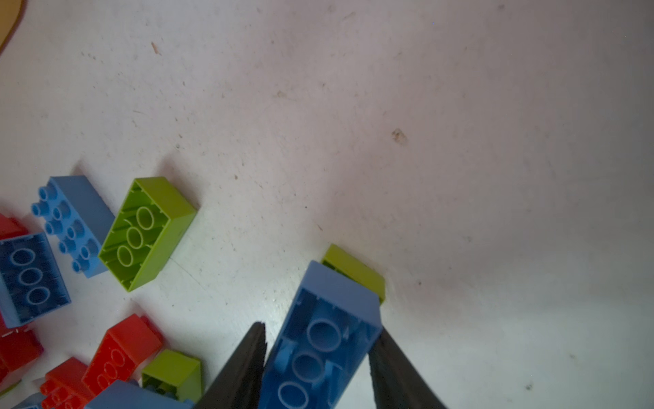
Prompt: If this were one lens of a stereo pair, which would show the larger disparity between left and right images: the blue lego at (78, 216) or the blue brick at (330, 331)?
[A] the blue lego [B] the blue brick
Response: B

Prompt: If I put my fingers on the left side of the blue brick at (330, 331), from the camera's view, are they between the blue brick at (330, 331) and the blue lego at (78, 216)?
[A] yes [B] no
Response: A

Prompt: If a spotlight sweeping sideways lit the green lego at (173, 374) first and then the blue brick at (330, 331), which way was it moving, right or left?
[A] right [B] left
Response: A

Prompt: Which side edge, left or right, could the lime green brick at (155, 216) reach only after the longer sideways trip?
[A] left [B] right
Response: B

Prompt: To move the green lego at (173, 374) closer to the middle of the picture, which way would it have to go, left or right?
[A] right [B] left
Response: A

